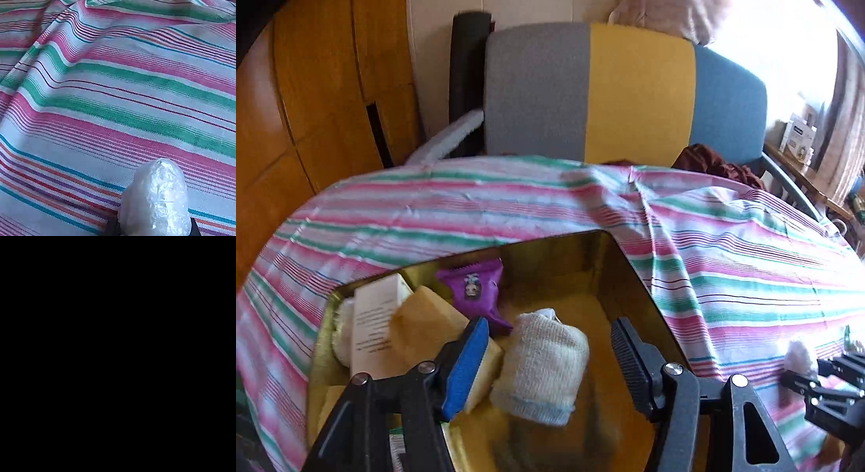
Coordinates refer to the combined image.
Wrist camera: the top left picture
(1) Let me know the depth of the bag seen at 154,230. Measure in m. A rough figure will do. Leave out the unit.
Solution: 0.08
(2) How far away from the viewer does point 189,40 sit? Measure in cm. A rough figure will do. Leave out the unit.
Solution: 22
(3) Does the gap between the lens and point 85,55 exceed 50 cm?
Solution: No
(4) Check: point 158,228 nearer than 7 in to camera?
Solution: Yes
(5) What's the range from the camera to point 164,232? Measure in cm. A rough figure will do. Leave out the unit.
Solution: 8
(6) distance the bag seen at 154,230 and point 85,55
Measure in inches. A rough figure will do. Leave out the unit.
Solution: 7
